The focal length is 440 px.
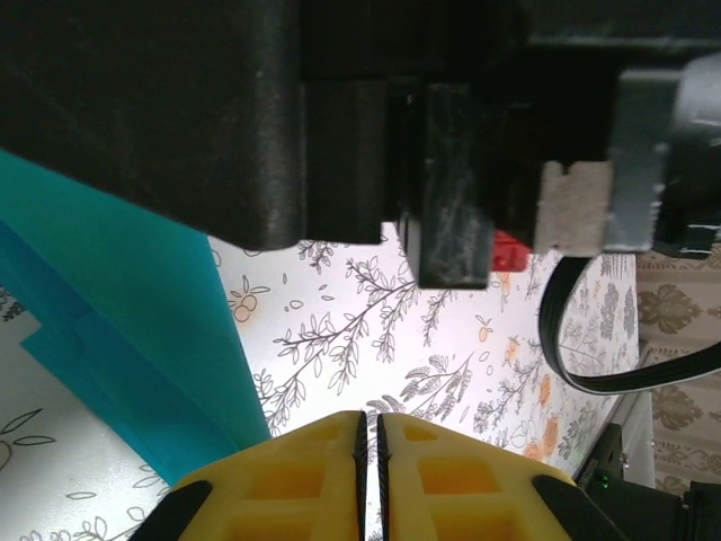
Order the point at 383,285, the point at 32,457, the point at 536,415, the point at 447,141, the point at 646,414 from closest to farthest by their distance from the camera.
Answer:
the point at 447,141
the point at 32,457
the point at 383,285
the point at 536,415
the point at 646,414

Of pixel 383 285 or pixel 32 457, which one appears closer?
pixel 32 457

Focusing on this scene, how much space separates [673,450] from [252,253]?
2.344 feet

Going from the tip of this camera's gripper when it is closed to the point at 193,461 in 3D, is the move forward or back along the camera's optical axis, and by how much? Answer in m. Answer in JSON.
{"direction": "forward", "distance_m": 0.019}

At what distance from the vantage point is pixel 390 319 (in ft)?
0.592

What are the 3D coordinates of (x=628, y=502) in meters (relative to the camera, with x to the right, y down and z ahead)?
(0.211, 0.185, 0.347)

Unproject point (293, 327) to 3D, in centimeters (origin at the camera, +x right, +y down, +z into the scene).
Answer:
(-2.3, 1.8, 14.4)

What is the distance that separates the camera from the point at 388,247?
0.586ft

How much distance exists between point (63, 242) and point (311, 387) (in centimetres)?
8.6

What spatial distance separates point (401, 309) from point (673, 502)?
0.311 metres

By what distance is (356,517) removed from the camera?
56 mm

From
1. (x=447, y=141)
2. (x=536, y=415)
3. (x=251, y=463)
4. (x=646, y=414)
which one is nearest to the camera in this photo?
(x=447, y=141)

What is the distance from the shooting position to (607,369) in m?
0.437

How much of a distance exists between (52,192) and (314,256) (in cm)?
7.7

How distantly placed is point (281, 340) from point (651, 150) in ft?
0.386

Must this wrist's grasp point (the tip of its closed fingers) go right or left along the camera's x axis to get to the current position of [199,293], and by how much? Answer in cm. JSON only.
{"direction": "left", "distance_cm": 4.4}

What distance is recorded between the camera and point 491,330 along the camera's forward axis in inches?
9.74

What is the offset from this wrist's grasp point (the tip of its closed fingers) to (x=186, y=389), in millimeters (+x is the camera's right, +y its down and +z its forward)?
(-46, -5, 16)

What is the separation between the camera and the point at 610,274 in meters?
0.441

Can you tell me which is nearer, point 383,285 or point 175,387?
point 175,387

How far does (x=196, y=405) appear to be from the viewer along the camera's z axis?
11.1 cm

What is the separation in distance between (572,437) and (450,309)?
225 mm

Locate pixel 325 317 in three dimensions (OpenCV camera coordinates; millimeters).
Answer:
(-14, 16, 154)

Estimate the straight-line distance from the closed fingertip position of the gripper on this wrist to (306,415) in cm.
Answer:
6.0

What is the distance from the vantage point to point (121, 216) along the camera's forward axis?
0.328ft

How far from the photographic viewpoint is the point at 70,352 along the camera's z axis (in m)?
0.096

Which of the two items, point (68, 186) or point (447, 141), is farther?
point (68, 186)
